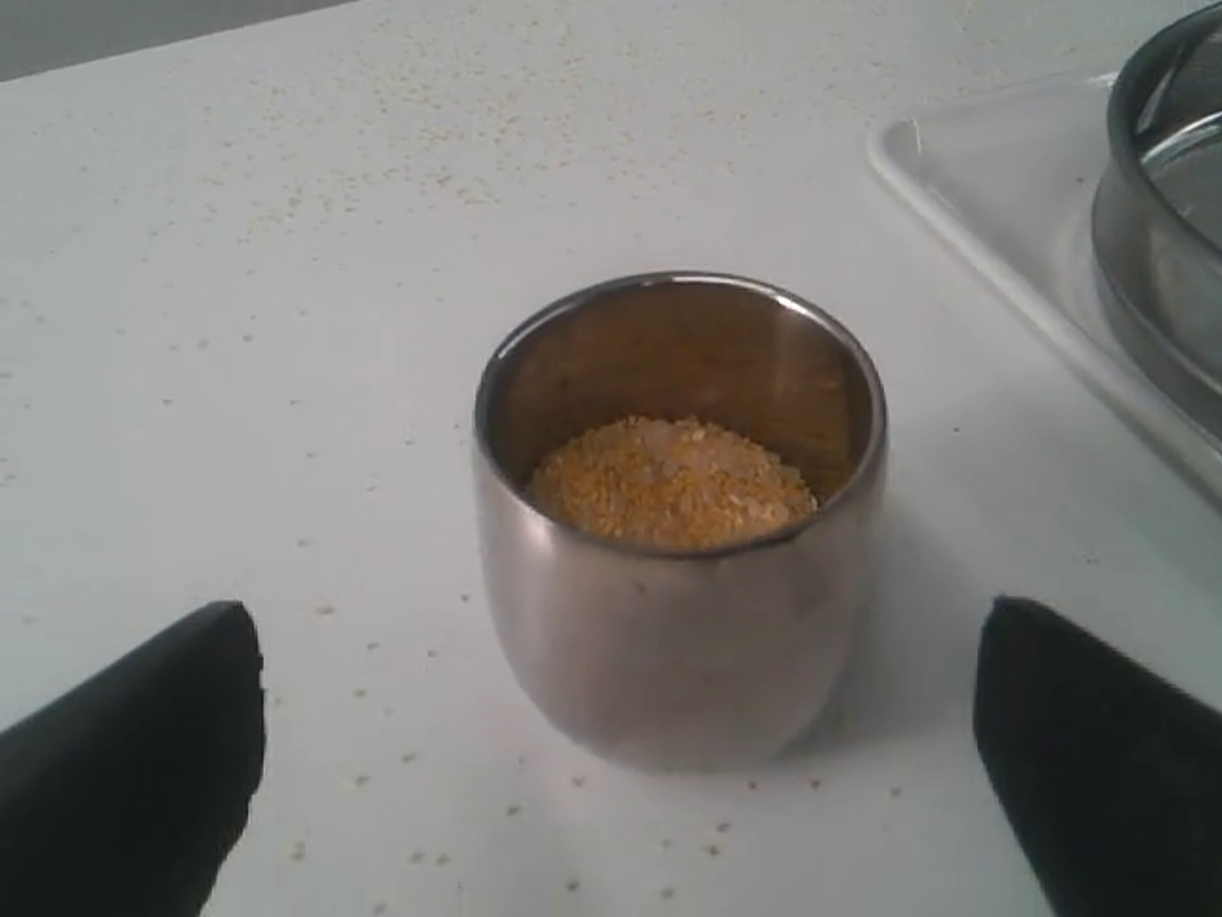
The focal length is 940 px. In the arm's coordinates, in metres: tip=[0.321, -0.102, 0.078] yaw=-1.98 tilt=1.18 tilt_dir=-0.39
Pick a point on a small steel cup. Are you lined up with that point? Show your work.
Small steel cup: at (673, 660)
Going straight down, the gripper lands at: (633, 908)
Error right in the image ~ 0.007 m
Error up in the image ~ 0.018 m
Image right, in the arm's axes = (cos(yaw), sin(yaw)) = (cos(-1.98), sin(-1.98)) = (-0.398, -0.917)
Image up, in the arm's axes = (-sin(yaw), cos(yaw)) = (0.917, -0.398)
Move = error right * image right + error up * image up = 0.007 * (-0.398, -0.917) + 0.018 * (0.917, -0.398) = (0.014, -0.014) m
New position = tip + move = (0.321, -0.102) + (0.014, -0.014) = (0.335, -0.116) m
Distance to move = sqrt(0.014**2 + (-0.014)**2) = 0.01980 m
Lined up (within 0.02 m)? 0.01980 < 0.02, so yes
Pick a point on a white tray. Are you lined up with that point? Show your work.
White tray: at (999, 170)
Going straight down, the gripper lands at: (633, 908)
Error right in the image ~ 0.131 m
Error up in the image ~ 0.235 m
Image right, in the arm's axes = (cos(yaw), sin(yaw)) = (cos(-1.98), sin(-1.98)) = (-0.398, -0.917)
Image up, in the arm's axes = (-sin(yaw), cos(yaw)) = (0.917, -0.398)
Move = error right * image right + error up * image up = 0.131 * (-0.398, -0.917) + 0.235 * (0.917, -0.398) = (0.163, -0.214) m
New position = tip + move = (0.321, -0.102) + (0.163, -0.214) = (0.484, -0.316) m
Distance to move = sqrt(0.163**2 + (-0.214)**2) = 0.269 m
Lined up (within 0.02 m)? 0.269 >= 0.02, so no
